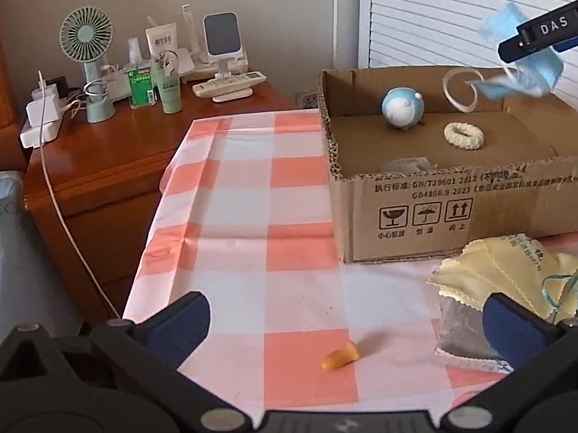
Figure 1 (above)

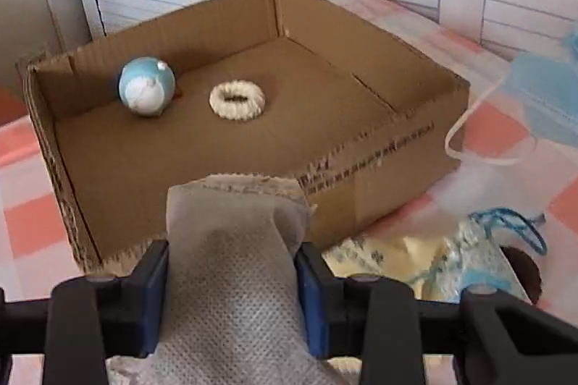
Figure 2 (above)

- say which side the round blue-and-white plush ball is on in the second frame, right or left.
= left
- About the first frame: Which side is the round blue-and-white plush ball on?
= right
